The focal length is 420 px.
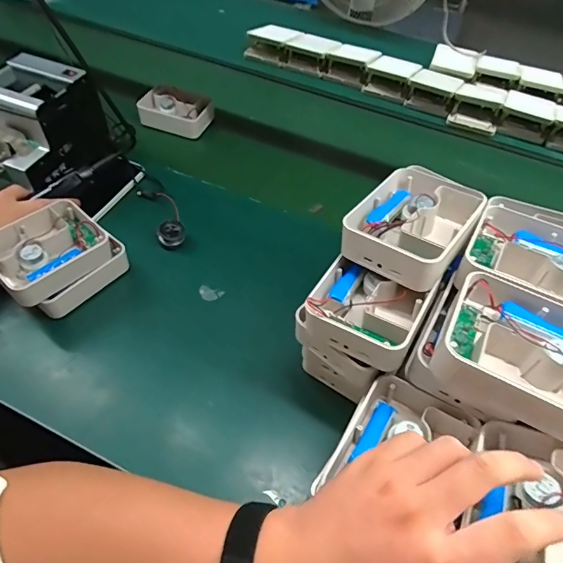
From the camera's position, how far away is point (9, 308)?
0.543 meters

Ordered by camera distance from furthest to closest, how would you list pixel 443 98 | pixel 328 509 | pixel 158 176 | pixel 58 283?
pixel 443 98 → pixel 158 176 → pixel 58 283 → pixel 328 509

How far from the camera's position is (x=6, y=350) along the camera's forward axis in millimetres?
534

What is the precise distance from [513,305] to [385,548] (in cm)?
22.5

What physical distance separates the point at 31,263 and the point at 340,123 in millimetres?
838

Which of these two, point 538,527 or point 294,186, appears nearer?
point 538,527

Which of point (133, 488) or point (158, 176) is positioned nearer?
point (133, 488)

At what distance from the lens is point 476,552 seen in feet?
0.768

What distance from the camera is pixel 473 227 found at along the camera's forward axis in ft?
1.332

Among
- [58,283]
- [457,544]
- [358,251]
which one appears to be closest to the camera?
[457,544]

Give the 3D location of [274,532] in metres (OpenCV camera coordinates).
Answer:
(-0.005, 0.163, 0.277)

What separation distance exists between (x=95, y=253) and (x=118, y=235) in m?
0.118

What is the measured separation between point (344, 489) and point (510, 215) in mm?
313

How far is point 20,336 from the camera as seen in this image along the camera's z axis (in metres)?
0.540

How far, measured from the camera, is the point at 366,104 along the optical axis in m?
0.988

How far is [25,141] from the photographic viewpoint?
0.621 m

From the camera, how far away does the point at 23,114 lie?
2.014 feet

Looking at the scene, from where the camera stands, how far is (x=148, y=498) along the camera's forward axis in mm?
316

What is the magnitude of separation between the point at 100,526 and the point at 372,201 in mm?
361

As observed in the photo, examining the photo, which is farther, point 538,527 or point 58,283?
point 58,283

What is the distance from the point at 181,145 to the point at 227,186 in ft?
0.568

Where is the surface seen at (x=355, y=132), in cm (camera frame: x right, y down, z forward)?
(19.3, -38.8, 109.4)

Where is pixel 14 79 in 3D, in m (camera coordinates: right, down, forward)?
(-0.416, -0.316, 0.656)
